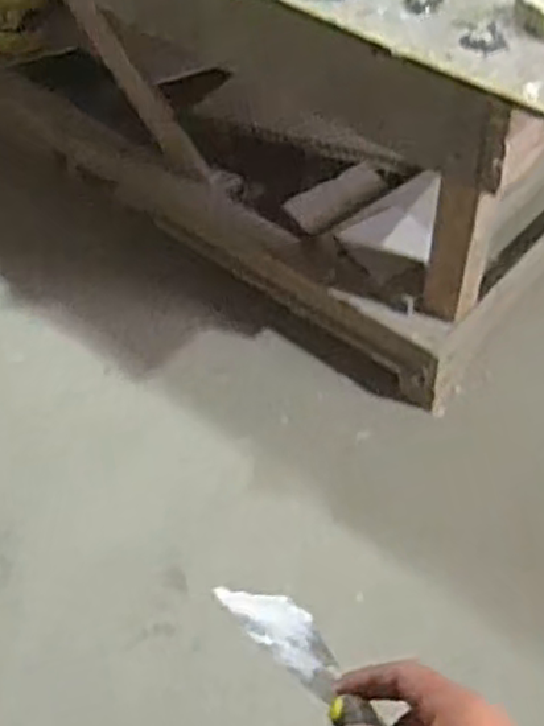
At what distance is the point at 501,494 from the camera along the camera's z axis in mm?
1765

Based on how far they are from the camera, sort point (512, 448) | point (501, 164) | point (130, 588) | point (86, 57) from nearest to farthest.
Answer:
point (501, 164)
point (130, 588)
point (512, 448)
point (86, 57)

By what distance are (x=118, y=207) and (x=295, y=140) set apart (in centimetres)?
52.6

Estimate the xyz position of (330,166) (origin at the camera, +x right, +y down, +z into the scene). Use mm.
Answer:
(127, -425, 2044)

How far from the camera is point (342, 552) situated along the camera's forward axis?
169.3cm

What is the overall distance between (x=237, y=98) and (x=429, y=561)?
1005 millimetres

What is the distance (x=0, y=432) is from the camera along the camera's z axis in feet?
5.879

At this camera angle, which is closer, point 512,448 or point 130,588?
point 130,588

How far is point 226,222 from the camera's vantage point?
1.976 meters

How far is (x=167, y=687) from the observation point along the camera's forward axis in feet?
4.907

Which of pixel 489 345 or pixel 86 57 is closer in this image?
pixel 489 345

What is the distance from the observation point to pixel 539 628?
5.305ft

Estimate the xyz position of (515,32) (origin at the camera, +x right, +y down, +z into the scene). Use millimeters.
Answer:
(315, -428, 1215)

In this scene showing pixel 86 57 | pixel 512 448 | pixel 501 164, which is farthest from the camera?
pixel 86 57

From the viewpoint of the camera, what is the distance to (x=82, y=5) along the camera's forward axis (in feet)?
6.149

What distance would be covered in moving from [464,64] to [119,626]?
3.330 feet

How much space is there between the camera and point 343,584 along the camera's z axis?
1.674 m

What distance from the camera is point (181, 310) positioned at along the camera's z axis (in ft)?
6.773

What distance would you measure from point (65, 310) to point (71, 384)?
0.750ft

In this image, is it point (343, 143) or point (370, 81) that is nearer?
point (370, 81)

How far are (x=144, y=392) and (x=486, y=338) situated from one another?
67.1cm

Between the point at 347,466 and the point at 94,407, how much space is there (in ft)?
1.625

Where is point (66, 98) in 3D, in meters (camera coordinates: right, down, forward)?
(-0.503, -0.648, 2.292)
